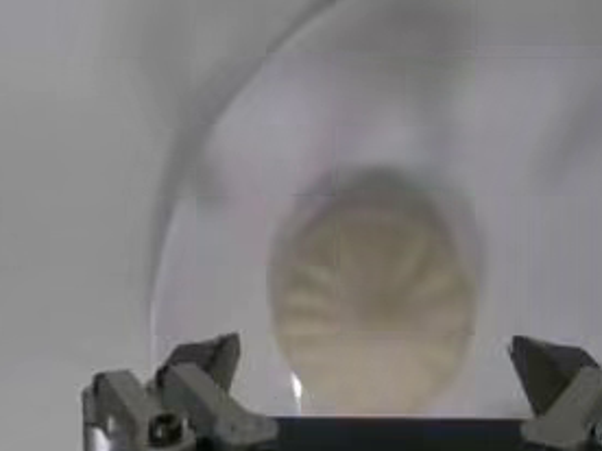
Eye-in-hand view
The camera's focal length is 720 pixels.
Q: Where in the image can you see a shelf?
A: I don't see a shelf.
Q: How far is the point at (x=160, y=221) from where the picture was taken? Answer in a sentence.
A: From the viewpoint of this photo, the point at (x=160, y=221) is 29.6 centimetres away.
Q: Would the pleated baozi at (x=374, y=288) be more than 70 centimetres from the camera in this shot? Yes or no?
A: no
